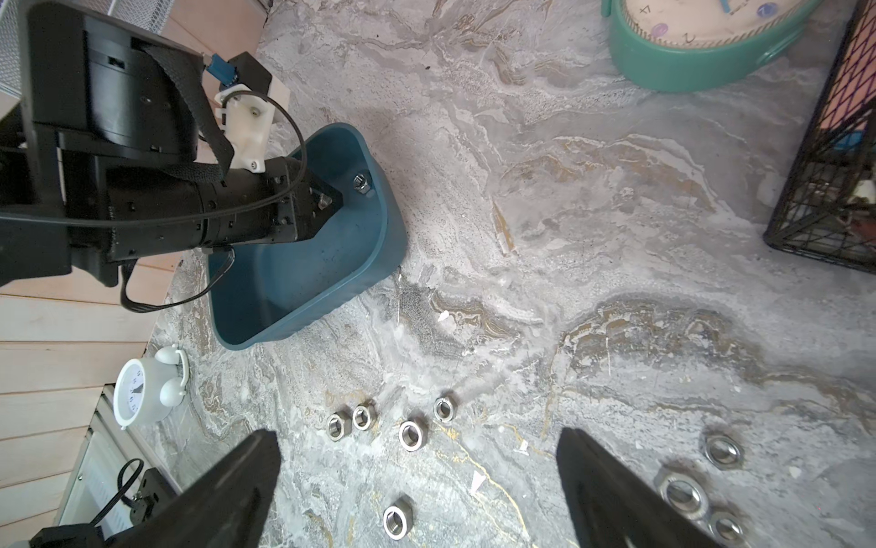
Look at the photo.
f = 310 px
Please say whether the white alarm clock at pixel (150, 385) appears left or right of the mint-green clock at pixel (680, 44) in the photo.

left

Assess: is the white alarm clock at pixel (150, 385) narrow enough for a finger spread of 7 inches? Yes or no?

yes

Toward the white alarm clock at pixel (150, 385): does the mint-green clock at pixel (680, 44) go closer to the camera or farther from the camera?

farther

